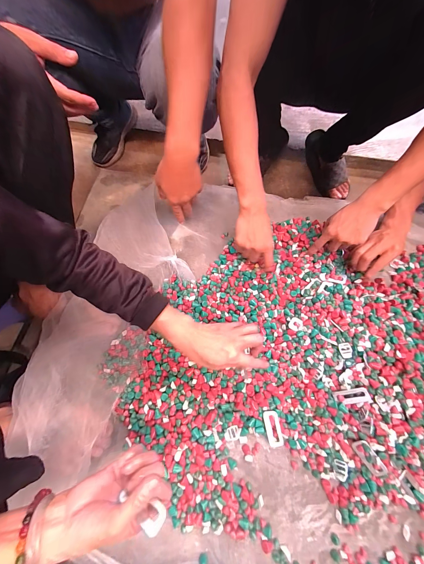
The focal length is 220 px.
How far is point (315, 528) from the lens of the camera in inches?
14.58

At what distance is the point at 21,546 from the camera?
0.715 ft

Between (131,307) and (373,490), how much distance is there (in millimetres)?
500

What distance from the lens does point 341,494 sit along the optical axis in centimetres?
37.9

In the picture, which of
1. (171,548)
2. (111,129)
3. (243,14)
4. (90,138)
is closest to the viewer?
(243,14)

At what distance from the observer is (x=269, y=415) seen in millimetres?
412

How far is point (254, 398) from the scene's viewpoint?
0.42 m

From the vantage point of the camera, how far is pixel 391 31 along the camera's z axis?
0.43 metres

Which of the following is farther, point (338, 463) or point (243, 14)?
point (338, 463)

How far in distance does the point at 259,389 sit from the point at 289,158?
78.5 centimetres

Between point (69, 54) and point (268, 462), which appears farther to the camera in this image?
point (268, 462)

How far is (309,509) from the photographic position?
1.243 feet

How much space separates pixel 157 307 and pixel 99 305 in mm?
87

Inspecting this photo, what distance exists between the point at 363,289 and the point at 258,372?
294mm

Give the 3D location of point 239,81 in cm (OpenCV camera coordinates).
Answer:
(4.8, -34.3, 37.5)

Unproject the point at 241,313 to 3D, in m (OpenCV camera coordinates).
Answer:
(0.066, 0.070, 0.488)

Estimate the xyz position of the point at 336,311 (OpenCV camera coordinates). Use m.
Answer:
(0.260, 0.063, 0.458)

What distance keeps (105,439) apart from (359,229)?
636 mm

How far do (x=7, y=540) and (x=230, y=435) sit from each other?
31.3 centimetres

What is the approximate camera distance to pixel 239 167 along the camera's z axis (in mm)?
419

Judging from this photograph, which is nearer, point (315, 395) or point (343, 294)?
point (315, 395)

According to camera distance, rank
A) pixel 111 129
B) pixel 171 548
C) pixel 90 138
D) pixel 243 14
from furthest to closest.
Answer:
pixel 90 138
pixel 111 129
pixel 171 548
pixel 243 14

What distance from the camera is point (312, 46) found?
547mm
